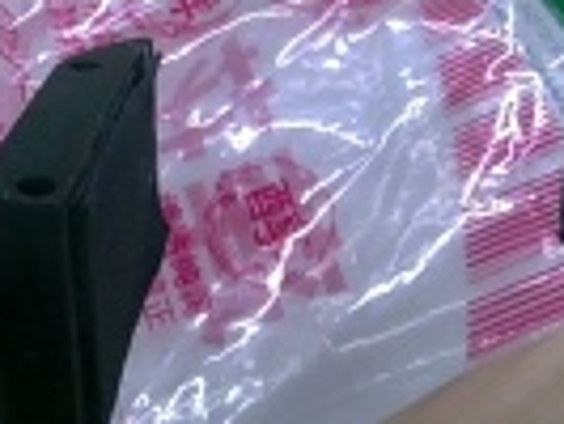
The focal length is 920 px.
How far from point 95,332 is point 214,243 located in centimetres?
6.5

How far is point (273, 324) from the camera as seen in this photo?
138 mm

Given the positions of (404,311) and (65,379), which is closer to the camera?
(65,379)

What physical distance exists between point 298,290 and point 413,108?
0.033m

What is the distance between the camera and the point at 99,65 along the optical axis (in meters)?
0.094

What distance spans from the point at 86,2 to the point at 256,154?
38mm

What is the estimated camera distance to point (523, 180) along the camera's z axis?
135mm

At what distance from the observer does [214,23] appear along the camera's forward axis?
14.8 centimetres

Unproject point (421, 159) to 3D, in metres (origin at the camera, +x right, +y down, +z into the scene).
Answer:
(0.021, -0.008, 0.140)

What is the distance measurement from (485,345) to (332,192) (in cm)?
3.3

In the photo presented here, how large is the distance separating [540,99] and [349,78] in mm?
30

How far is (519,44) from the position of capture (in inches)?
5.68

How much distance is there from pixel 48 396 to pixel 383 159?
0.249ft

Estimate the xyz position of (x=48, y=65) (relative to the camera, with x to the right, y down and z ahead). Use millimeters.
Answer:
(-36, -23, 143)

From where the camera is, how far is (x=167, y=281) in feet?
0.464

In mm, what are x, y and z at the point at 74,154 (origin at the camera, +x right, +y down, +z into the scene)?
(-17, -5, 78)

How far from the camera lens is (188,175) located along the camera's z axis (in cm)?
14.4

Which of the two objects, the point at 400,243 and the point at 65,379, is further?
the point at 400,243

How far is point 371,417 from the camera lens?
0.125 m

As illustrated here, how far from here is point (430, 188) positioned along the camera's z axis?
139 millimetres
